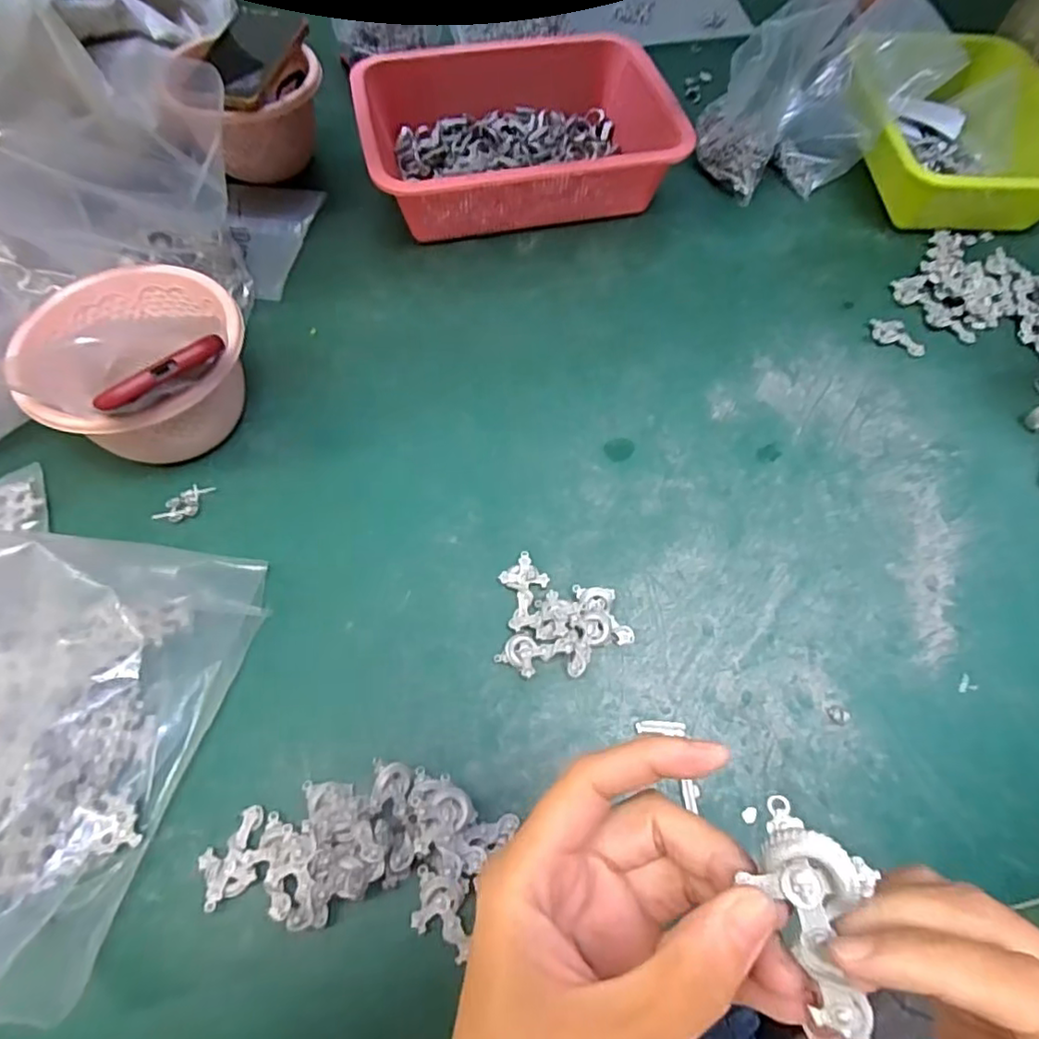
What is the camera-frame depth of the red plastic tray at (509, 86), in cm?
63.4
